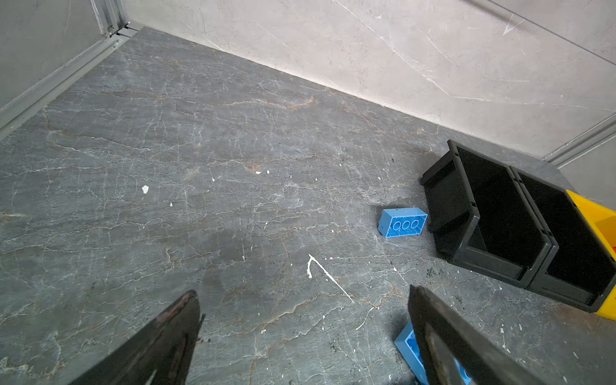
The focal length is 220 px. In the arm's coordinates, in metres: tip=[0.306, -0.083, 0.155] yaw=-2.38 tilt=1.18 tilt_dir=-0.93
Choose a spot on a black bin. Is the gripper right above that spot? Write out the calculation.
Black bin: at (491, 235)
Where the gripper would land: (262, 344)
Offset right in the picture ≈ 0.352 m
Offset up in the picture ≈ 0.140 m
Picture right, in the arm's axes = (cos(yaw), sin(yaw)) = (cos(-2.38), sin(-2.38)) = (-0.724, -0.690)
Picture up, in the arm's axes = (-sin(yaw), cos(yaw)) = (0.690, -0.724)
Move = offset right × picture right + offset up × picture up = 0.352 × (-0.724, -0.690) + 0.140 × (0.690, -0.724) = (-0.158, -0.344) m
Goal = tip + move = (0.306, -0.083) + (-0.158, -0.344) = (0.148, -0.427) m
Length of the move = √((-0.158)² + (-0.344)²) = 0.379 m
Lined up (within 0.02 m)? 0.379 ≥ 0.02, so no
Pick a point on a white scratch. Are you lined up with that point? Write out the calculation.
White scratch: at (311, 260)
Where the gripper would land: (262, 344)
Offset right in the picture ≈ 0.047 m
Offset up in the picture ≈ 0.078 m
Picture right, in the arm's axes = (cos(yaw), sin(yaw)) = (cos(-2.38), sin(-2.38)) = (-0.724, -0.690)
Picture up, in the arm's axes = (-sin(yaw), cos(yaw)) = (0.690, -0.724)
Move = offset right × picture right + offset up × picture up = 0.047 × (-0.724, -0.690) + 0.078 × (0.690, -0.724) = (0.020, -0.089) m
Goal = tip + move = (0.306, -0.083) + (0.020, -0.089) = (0.326, -0.172) m
Length of the move = √(0.020² + (-0.089)²) = 0.091 m
Lined up (within 0.02 m)? 0.091 ≥ 0.02, so no
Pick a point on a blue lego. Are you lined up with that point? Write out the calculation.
Blue lego: at (401, 222)
Where the gripper would land: (262, 344)
Offset right in the picture ≈ 0.169 m
Offset up in the picture ≈ 0.129 m
Picture right, in the arm's axes = (cos(yaw), sin(yaw)) = (cos(-2.38), sin(-2.38)) = (-0.724, -0.690)
Picture up, in the arm's axes = (-sin(yaw), cos(yaw)) = (0.690, -0.724)
Move = offset right × picture right + offset up × picture up = 0.169 × (-0.724, -0.690) + 0.129 × (0.690, -0.724) = (-0.033, -0.210) m
Goal = tip + move = (0.306, -0.083) + (-0.033, -0.210) = (0.273, -0.293) m
Length of the move = √((-0.033)² + (-0.210)²) = 0.213 m
Lined up (within 0.02 m)? 0.213 ≥ 0.02, so no
